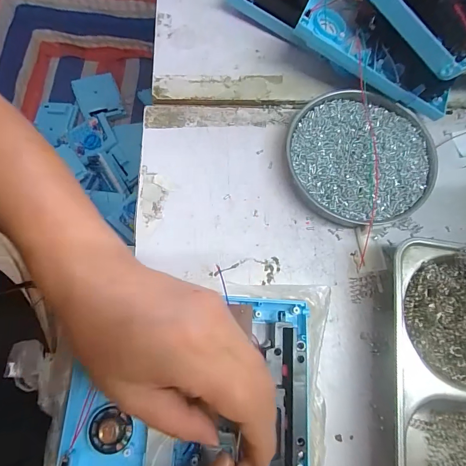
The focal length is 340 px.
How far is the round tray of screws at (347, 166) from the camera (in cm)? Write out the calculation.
Edges: (286, 158), (437, 158)
Physical size ≈ 14.5 cm
Size in the image = 437 − 286 = 151 px
Distance from the camera = focal length × physical size / size in the image = 340 × 14.5 / 151 = 32.6 cm
